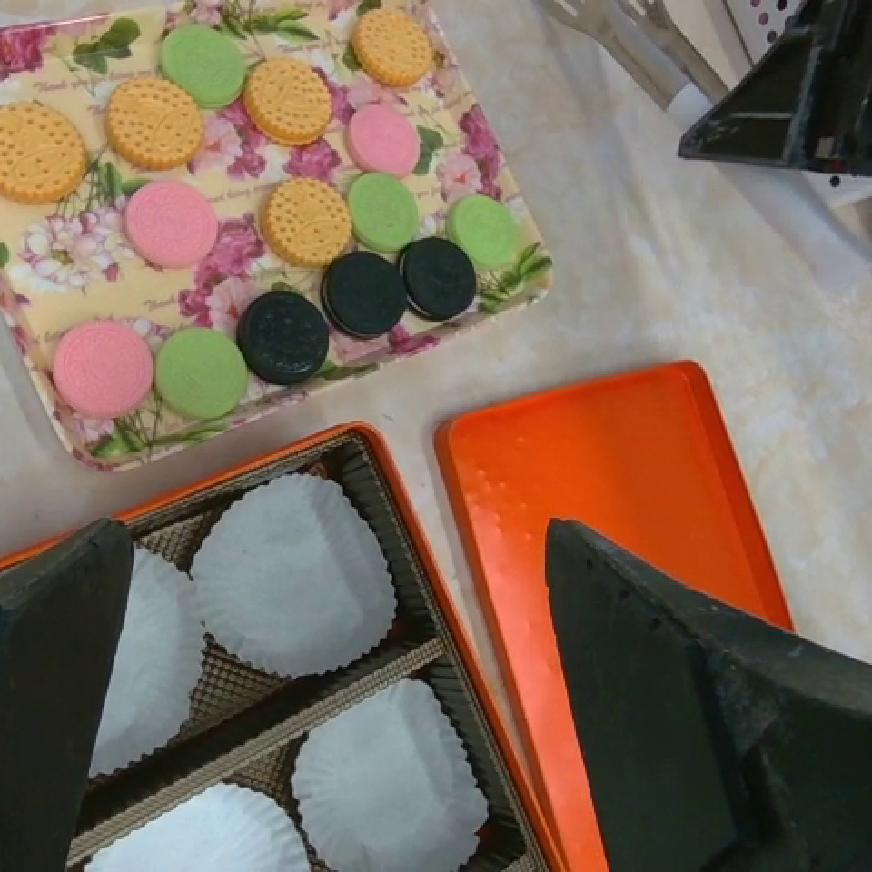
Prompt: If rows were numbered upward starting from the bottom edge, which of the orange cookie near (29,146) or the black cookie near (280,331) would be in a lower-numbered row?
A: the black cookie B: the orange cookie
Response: A

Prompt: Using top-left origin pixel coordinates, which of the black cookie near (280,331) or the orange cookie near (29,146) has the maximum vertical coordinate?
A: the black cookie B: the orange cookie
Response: A

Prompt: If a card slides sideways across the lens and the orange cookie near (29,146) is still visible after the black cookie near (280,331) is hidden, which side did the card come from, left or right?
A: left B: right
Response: B

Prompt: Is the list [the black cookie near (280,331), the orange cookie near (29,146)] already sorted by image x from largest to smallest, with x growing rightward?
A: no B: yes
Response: B

